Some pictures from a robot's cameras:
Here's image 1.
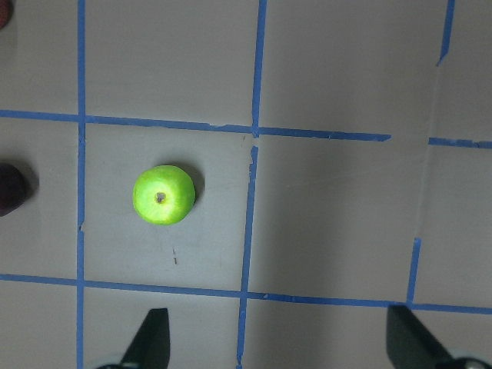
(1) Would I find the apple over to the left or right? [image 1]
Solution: left
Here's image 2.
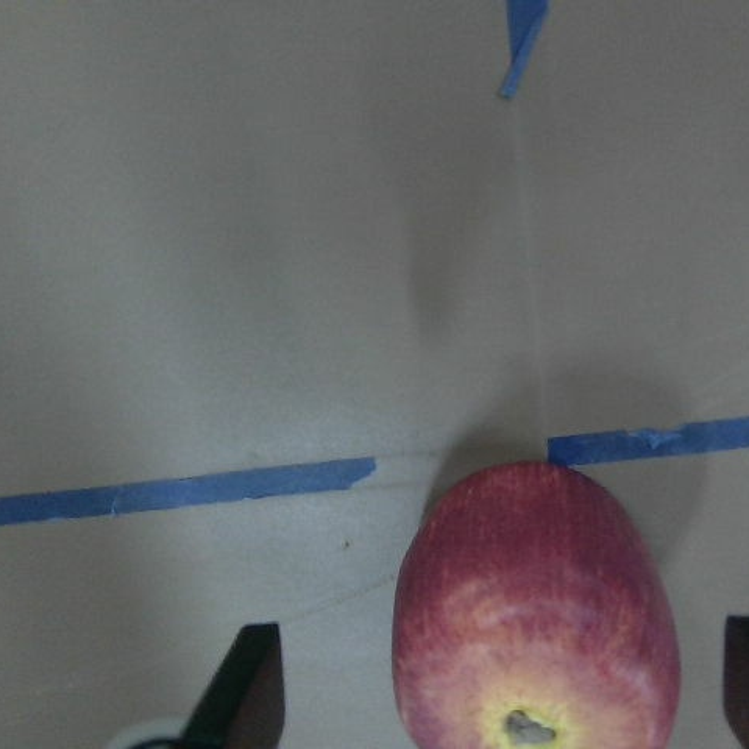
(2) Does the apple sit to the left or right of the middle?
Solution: right
